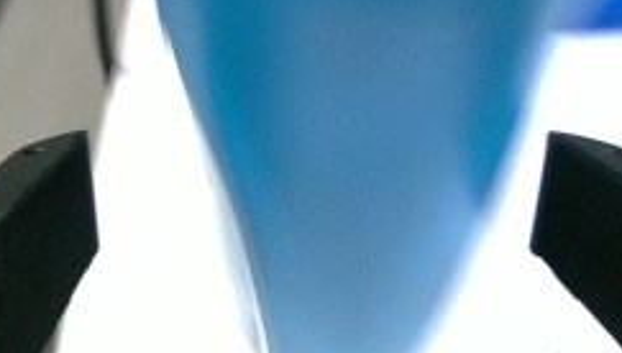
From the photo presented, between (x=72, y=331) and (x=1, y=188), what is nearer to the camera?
(x=1, y=188)

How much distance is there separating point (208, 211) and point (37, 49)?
1.174 m

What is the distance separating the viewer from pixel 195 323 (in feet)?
0.889

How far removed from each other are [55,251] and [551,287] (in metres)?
0.248

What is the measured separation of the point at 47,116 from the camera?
1164mm

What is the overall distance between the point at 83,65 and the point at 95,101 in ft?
0.386

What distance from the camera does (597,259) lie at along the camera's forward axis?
0.091 meters

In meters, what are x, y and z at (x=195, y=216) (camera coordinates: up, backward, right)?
(-0.021, -0.299, -0.062)

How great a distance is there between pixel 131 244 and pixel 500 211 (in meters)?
0.193

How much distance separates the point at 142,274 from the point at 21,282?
219 mm

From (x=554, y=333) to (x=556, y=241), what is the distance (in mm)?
188

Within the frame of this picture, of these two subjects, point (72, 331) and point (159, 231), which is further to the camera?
point (159, 231)

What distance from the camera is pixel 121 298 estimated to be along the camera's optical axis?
0.278 m

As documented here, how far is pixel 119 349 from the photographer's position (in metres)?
0.265

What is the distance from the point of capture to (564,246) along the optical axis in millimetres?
99

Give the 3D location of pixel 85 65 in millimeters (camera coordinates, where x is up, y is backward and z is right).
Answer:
(257, -1231, -521)

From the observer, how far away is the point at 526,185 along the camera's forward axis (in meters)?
0.304

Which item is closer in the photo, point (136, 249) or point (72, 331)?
point (72, 331)

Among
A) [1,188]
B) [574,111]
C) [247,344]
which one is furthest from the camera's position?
[574,111]

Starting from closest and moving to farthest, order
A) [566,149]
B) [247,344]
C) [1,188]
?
[1,188] < [566,149] < [247,344]

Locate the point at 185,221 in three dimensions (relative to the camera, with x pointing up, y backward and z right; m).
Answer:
(-0.024, -0.298, -0.068)

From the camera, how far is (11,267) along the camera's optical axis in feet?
0.229

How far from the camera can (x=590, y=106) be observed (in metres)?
0.328
